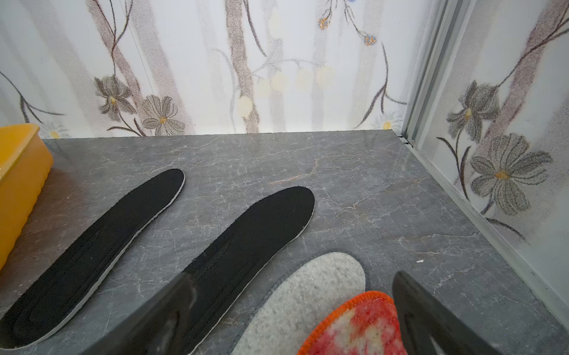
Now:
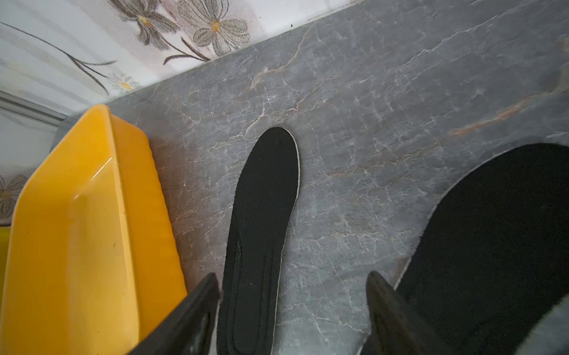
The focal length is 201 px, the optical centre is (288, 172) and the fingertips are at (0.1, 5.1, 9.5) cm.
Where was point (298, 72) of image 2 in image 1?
[204, 150]
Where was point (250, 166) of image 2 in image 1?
[142, 187]
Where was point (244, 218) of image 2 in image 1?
[116, 215]
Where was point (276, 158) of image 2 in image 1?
[166, 184]
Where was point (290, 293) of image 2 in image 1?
[127, 267]
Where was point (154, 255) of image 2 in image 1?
out of view
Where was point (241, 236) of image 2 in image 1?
[104, 227]
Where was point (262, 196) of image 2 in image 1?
[141, 202]
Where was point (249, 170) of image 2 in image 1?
[140, 189]
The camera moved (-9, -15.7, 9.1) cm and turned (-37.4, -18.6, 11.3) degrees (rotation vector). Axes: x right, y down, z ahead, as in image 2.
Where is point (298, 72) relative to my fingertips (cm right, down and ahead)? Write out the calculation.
In image 1: (204, 150)
Lens distortion: small
With the camera's turn undone = (204, 150) rotated by (37.4, 18.6, -11.3) degrees = (243, 9)
Parallax in y = 9 - 72 = -63 px
Pixels from centre = 9 - 172 = -163 px
Depth = (focal length * move down - pixels from centre * move ahead) / parallax = (201 * (-15.7) - (-163) * 9.1) / (-63) = (-3155.7 - (-1483.3)) / (-63) = -1672.4 / (-63) = 26.5 cm
Right of the camera ≈ 1.3 cm
Down from the camera ≈ -12.4 cm
From the fingertips = (right, down, depth) - fingertips = (1.3, -12.4, 26.5) - (0.1, 5.1, 9.5) = (1.2, -17.5, 17.0) cm
Would closing now pinch that exact spot? no
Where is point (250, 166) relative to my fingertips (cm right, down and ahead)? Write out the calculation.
In image 1: (142, 187)
Lens distortion: small
With the camera's turn undone = (142, 187) rotated by (37.4, 18.6, -11.3) degrees = (207, 74)
Parallax in y = 74 - 166 = -92 px
Pixels from centre = 74 - 172 = -98 px
Depth = (focal length * move down - pixels from centre * move ahead) / parallax = (201 * (-15.7) - (-98) * 9.1) / (-92) = (-3155.7 - (-891.8)) / (-92) = -2263.9 / (-92) = 24.6 cm
Right of the camera = (x - centre x) * depth / focal length = (250 - 288) * 24.6 / 201 = -4.7 cm
Down from the camera = (y - centre y) * depth / focal length = (166 - 172) * 24.6 / 201 = -0.7 cm
From the fingertips = (right, down, depth) - fingertips = (-4.7, -0.7, 24.6) - (0.1, 5.1, 9.5) = (-4.8, -5.8, 15.1) cm
Would closing now pinch that exact spot? no
